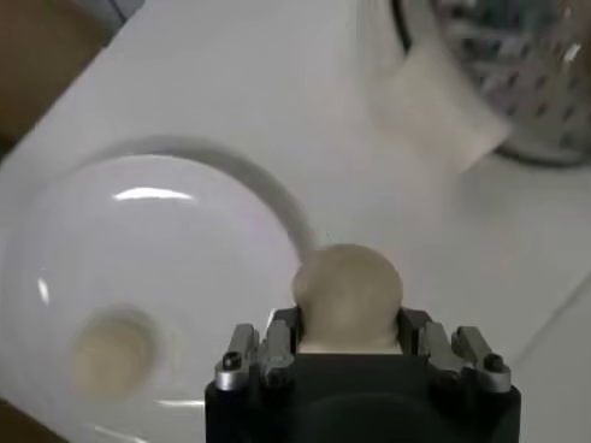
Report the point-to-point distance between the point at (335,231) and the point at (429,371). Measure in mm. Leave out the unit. 317
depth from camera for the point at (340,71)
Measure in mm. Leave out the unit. 439
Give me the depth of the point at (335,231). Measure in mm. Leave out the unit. 461
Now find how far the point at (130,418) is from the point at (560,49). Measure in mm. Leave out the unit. 574
